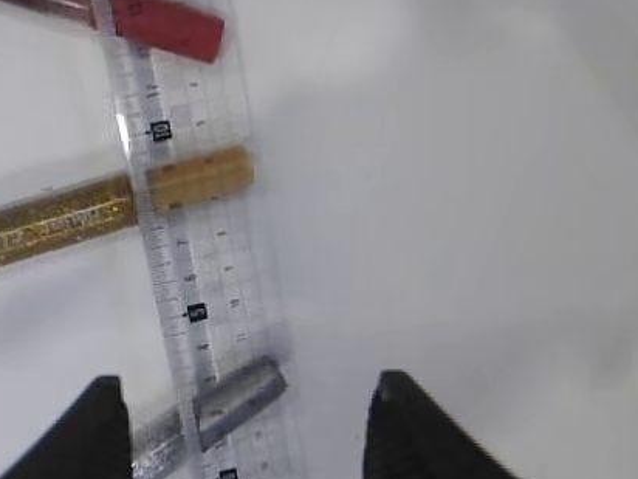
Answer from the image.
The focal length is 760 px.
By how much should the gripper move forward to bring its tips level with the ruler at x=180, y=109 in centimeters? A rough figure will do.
11 centimeters
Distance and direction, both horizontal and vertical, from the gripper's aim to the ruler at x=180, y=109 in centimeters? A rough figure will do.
Left 2 centimeters, then up 2 centimeters
